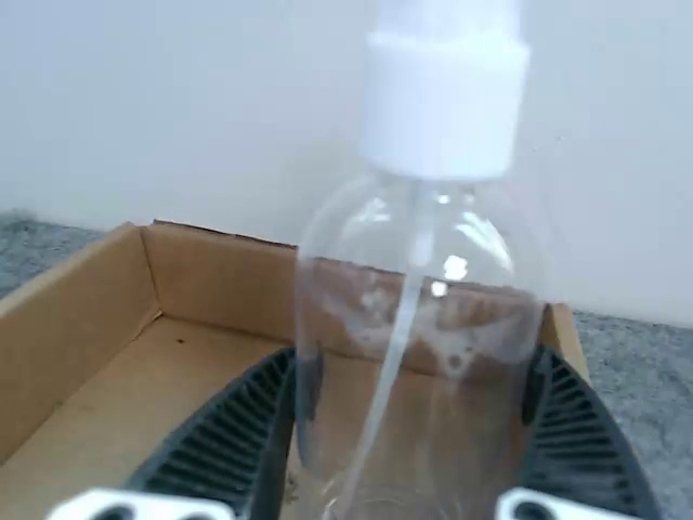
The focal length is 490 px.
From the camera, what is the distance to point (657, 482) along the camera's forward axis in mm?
146

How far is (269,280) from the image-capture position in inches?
6.94

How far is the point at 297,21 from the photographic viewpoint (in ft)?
0.63

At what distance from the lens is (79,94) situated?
23.1cm

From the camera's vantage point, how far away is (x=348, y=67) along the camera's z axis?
0.20 m

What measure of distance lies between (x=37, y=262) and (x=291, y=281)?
0.468 feet

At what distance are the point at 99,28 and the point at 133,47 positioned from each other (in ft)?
0.05

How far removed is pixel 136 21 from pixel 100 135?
62 millimetres

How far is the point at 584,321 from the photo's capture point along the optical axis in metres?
0.21

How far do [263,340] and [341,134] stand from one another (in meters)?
0.09

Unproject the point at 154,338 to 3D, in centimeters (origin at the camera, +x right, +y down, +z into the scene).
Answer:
(-7.8, 3.0, 18.7)

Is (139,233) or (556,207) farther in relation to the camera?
(556,207)

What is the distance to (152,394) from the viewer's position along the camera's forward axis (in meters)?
0.16

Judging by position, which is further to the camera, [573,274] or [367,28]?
[573,274]

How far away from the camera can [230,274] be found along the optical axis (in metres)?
0.18

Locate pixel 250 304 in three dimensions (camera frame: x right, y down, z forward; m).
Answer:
(-0.041, 0.017, 0.183)

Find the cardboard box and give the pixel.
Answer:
(99, 326)
